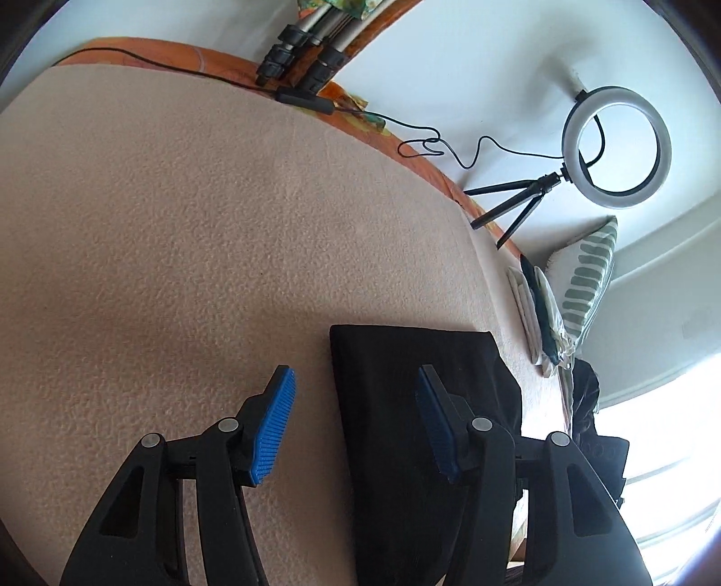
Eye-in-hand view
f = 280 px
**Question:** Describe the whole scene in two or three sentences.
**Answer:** A gripper with two dark fingers and blue pads is held over a large, fuzzy beige surface with a folded black cloth on it. Beyond the surface are a ring light on a black stand, a trailing cable and part of another stand with several legs. On the right are a cushion, some folded fabrics and a bright area.

**Question:** I need to know which of the surface at (235, 187) and the surface at (342, 155) is farther from the camera. Use a full sentence.
**Answer:** Of the surface at (235, 187) and the surface at (342, 155), the more remote from the camera is the surface at (342, 155).

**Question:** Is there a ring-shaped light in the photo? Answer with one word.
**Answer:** Yes

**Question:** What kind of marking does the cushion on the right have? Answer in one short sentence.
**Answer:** It has grey-green stripes on a pale background.

